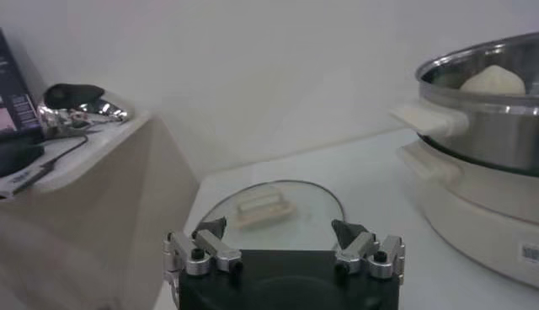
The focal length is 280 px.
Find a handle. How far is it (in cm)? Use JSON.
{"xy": [433, 120], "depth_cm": 28.3}
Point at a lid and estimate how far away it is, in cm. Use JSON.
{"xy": [280, 213], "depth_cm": 46.9}
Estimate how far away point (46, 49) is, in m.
0.609
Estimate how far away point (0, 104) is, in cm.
62.6
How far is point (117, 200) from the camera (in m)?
0.771
